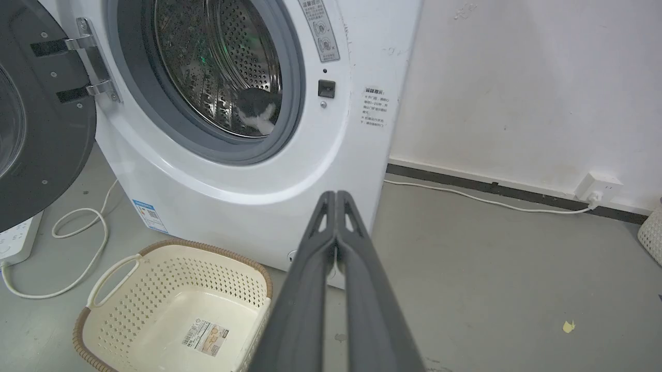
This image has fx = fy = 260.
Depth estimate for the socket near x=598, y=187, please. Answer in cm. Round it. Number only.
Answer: 76
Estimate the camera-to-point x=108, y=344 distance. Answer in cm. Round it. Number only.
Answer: 42
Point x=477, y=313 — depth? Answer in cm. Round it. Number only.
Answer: 59
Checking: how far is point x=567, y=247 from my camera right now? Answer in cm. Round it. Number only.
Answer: 73
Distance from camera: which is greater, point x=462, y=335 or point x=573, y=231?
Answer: point x=573, y=231
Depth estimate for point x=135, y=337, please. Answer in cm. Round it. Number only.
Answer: 49
